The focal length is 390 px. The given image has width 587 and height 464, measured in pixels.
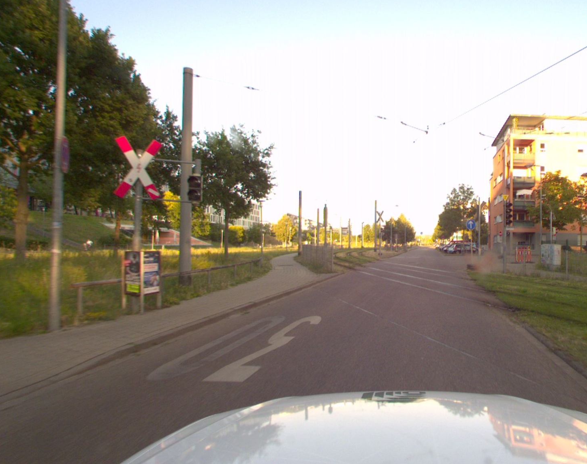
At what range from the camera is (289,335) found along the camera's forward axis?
674cm

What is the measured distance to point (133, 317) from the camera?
28.0 ft

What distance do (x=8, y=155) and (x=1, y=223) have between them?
49.5 meters

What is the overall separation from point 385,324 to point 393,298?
3.39 m

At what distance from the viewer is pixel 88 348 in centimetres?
630

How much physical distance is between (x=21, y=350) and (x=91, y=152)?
1288 centimetres

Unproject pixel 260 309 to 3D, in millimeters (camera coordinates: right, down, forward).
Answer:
(-685, 1816, 9658)

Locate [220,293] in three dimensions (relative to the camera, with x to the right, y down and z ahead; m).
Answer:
(-1.91, 1.73, 11.86)

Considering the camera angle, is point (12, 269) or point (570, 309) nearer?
point (570, 309)

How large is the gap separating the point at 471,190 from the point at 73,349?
48.2 metres

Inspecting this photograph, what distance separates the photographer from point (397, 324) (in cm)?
710

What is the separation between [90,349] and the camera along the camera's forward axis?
20.3 feet

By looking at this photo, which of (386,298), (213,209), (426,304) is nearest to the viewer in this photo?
(426,304)

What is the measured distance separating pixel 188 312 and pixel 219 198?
2130 cm

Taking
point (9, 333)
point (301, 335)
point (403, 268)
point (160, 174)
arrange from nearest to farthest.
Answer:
1. point (301, 335)
2. point (9, 333)
3. point (403, 268)
4. point (160, 174)

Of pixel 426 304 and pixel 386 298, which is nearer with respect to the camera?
pixel 426 304

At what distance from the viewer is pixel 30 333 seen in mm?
7279

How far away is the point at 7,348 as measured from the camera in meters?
6.41

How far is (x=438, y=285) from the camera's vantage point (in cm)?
1318

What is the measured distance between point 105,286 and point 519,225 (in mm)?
44309

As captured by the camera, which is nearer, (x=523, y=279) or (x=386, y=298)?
(x=386, y=298)

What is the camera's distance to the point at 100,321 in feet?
26.7

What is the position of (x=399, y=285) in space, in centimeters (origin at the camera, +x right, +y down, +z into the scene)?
(379, 189, 1347)
